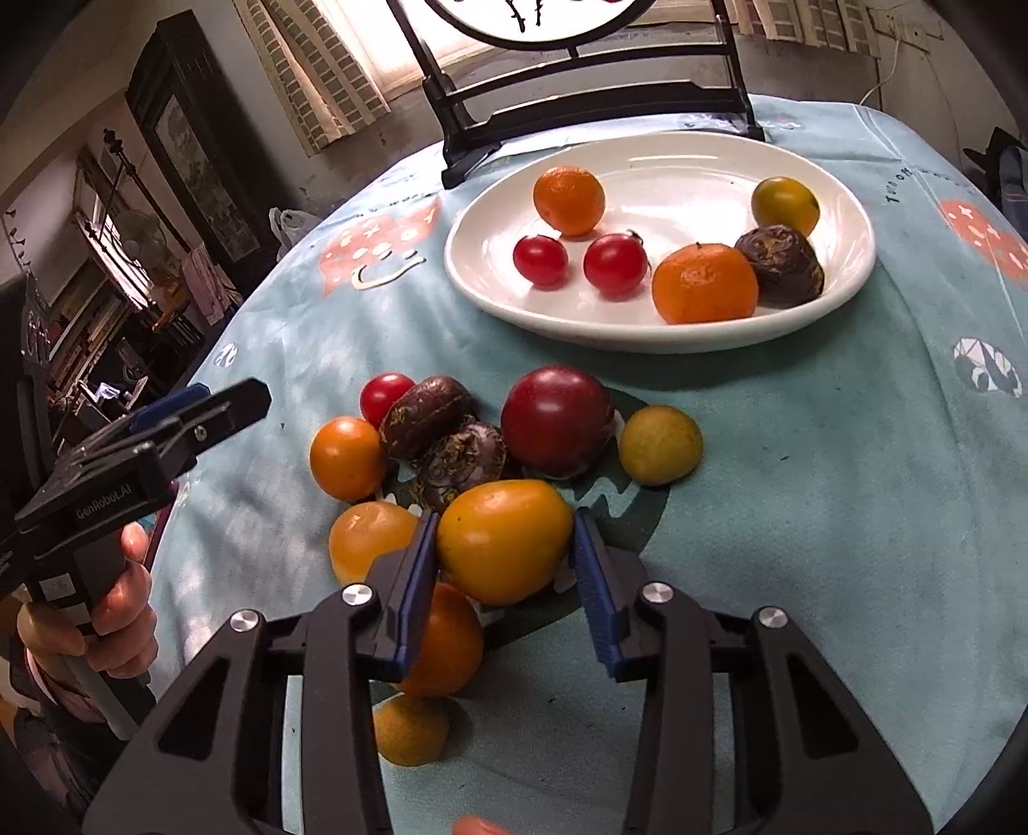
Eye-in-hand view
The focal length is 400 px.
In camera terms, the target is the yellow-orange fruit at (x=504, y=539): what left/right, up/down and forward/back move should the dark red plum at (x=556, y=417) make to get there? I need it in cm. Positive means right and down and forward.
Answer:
(-1.6, 3.3, -2.0)
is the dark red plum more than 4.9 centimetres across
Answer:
No
